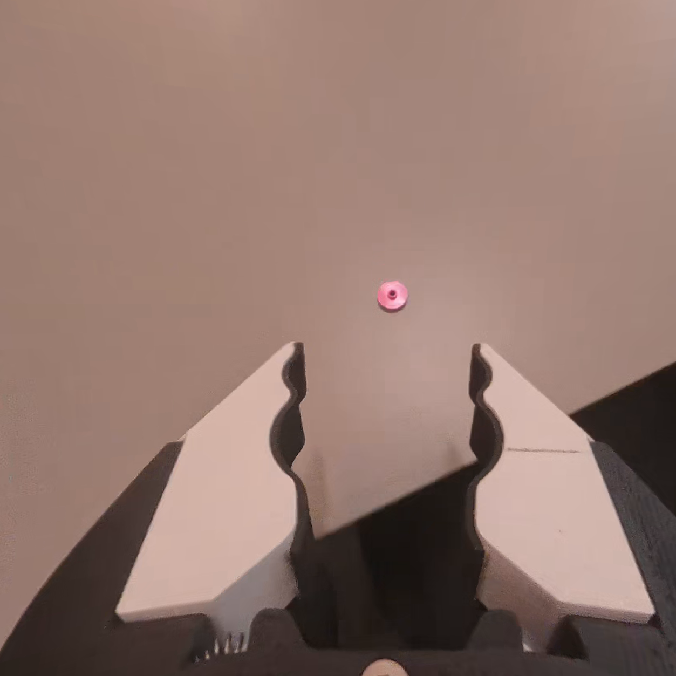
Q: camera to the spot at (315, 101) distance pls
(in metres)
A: 0.285 m.
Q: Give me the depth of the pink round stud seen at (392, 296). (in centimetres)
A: 23.0 cm.
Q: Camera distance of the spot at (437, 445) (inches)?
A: 7.7 in.
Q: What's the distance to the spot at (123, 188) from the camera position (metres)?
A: 0.276 m.
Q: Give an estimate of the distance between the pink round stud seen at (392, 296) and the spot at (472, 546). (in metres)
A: 0.173 m.
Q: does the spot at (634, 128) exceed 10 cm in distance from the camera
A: Yes.
